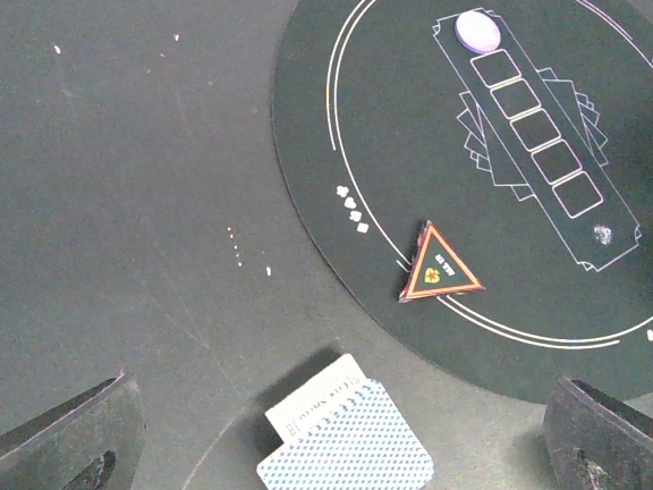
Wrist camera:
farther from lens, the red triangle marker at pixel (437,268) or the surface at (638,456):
The red triangle marker at pixel (437,268).
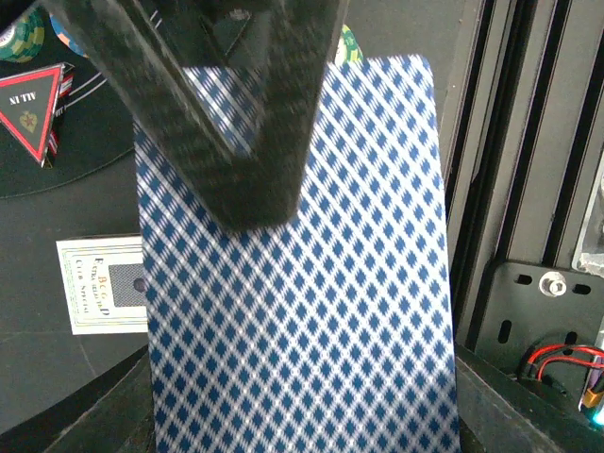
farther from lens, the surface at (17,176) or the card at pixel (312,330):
The surface at (17,176).
